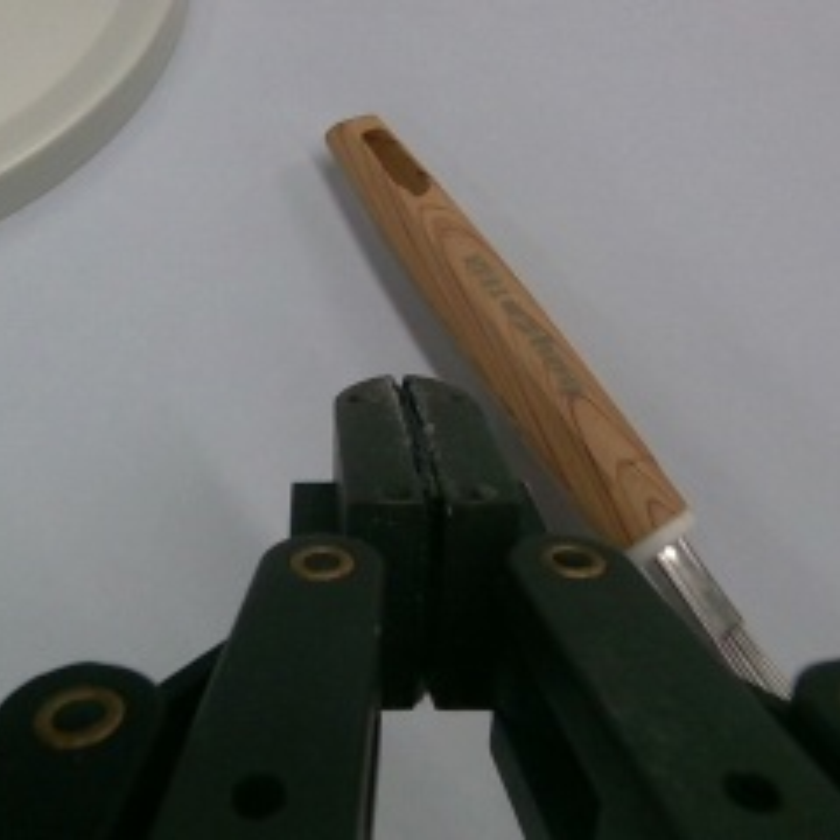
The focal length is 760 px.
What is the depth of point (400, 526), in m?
0.08
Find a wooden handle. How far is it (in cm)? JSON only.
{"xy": [582, 435], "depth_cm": 15.6}
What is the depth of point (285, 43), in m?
0.21
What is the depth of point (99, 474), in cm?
15.5
